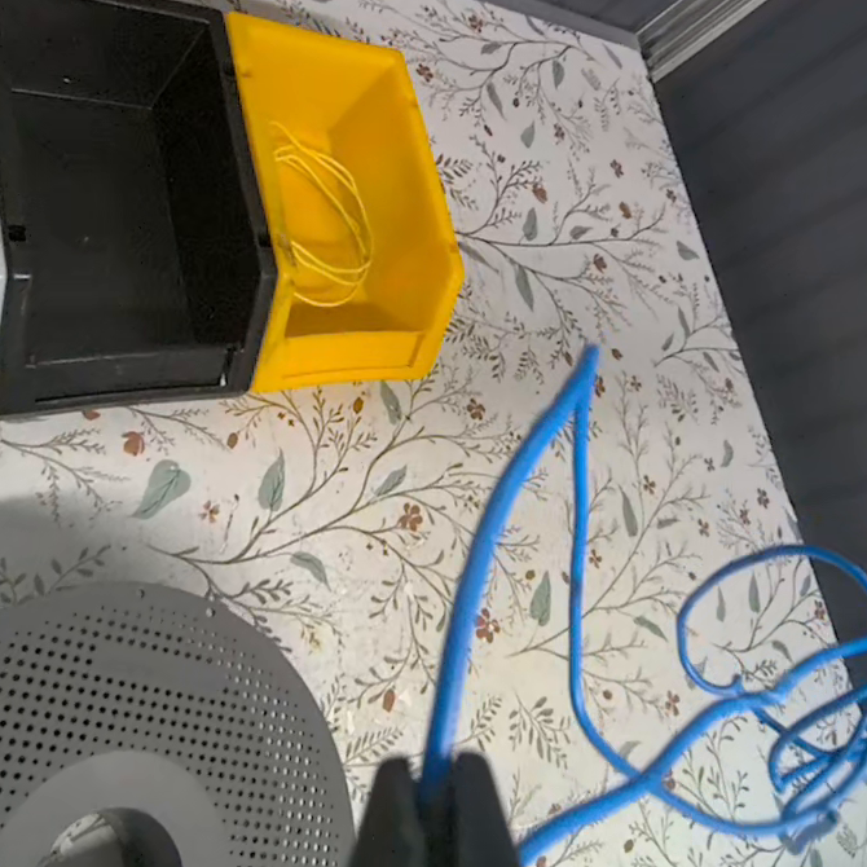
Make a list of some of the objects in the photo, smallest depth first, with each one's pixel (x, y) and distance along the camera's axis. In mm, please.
1. yellow bin: [369, 262], 537 mm
2. yellow cable: [316, 166], 551 mm

